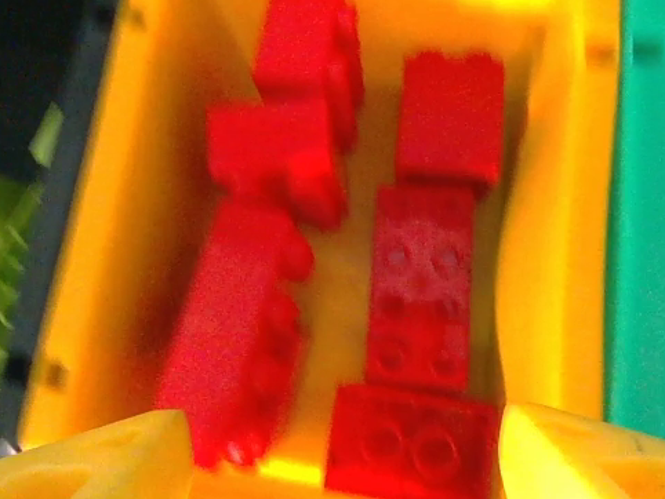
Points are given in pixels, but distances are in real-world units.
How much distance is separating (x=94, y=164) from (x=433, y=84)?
3.93 inches

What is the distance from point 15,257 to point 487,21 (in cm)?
16.3

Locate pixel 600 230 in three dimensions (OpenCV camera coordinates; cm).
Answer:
(5.7, -0.4, 11.3)

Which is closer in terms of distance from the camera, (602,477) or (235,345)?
(602,477)

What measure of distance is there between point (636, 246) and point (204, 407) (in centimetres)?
10.3

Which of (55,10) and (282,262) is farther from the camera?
(55,10)

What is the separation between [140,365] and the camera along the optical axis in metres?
0.149

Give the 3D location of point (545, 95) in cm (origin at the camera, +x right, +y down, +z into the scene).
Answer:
(5.6, -4.1, 13.9)

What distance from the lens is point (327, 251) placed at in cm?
19.4

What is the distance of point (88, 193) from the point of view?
0.127m

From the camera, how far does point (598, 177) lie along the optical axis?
4.52 inches

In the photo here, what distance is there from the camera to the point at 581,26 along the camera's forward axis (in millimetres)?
120

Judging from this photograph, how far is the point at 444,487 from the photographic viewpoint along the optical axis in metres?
0.152

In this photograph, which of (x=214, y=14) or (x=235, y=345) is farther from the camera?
(x=214, y=14)

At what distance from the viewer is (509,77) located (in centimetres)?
16.4

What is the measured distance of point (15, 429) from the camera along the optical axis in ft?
0.400

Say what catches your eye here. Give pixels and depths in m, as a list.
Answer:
- yellow bin (545, 243): 0.122 m
- red brick (414, 447): 0.159 m
